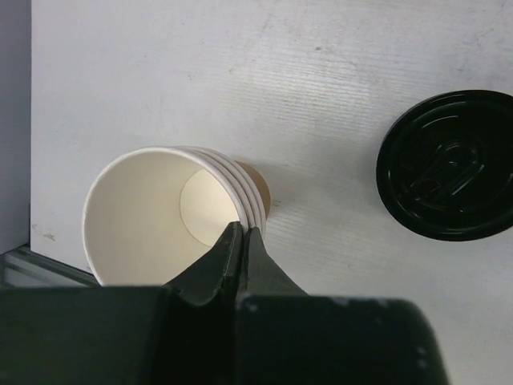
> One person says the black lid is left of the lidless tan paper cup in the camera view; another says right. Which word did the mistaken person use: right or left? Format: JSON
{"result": "left"}
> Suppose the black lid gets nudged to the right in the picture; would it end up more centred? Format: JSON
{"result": "no"}
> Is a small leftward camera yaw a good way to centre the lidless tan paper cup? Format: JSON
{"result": "yes"}
